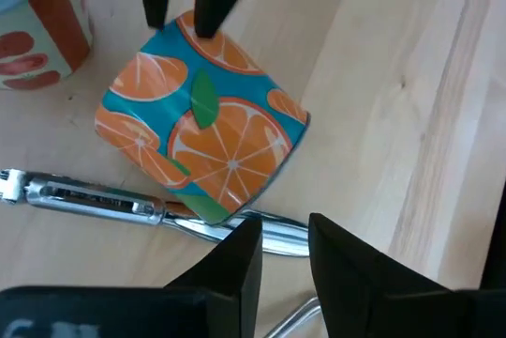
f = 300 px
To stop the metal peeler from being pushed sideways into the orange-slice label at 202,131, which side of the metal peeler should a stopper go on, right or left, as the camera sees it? Right.
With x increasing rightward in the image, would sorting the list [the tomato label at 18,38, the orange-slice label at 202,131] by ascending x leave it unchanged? Yes.
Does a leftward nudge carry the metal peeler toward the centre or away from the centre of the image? Away from the centre.
